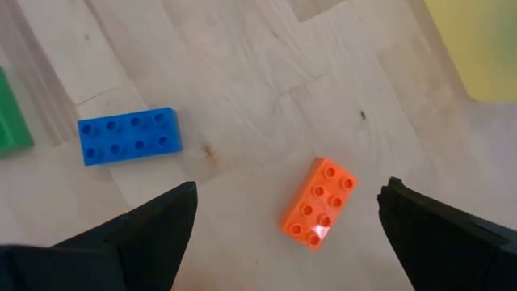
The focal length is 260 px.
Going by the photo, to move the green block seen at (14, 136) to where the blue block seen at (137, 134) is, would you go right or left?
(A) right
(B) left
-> (A)
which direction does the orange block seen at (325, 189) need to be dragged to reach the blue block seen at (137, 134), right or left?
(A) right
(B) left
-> (B)
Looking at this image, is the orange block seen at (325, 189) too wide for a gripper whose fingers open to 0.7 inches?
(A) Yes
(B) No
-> (A)
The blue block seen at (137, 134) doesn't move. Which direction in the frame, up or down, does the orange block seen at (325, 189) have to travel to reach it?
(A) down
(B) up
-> (B)
